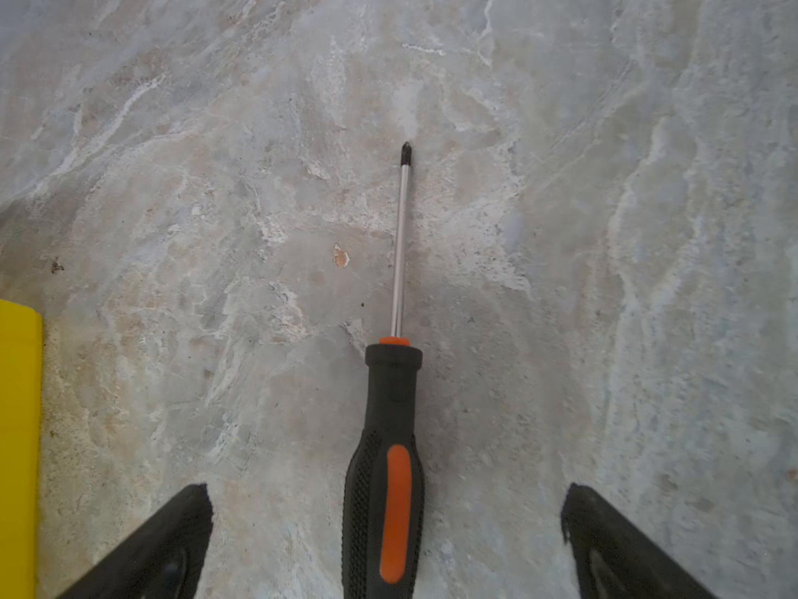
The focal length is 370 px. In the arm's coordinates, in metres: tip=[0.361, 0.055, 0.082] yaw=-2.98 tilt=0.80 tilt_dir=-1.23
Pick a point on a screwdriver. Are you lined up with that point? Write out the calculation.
Screwdriver: at (384, 502)
Going straight down, the gripper lands at: (403, 480)
Error right in the image ≈ -0.007 m
Error up in the image ≈ -0.006 m
Image right, in the arm's axes = (cos(yaw), sin(yaw)) = (cos(-2.98), sin(-2.98)) = (-0.987, -0.161)
Image up, in the arm's axes = (-sin(yaw), cos(yaw)) = (0.161, -0.987)
Move = error right · image right + error up · image up = -0.007 · (-0.987, -0.161) + (-0.006) · (0.161, -0.987) = (0.006, 0.007) m
Goal = tip + move = (0.361, 0.055) + (0.006, 0.007) = (0.367, 0.062) m
Distance to move = √(0.006² + 0.007²) = 0.009 m
Lined up (within 0.02 m)? 0.009 < 0.02, so yes
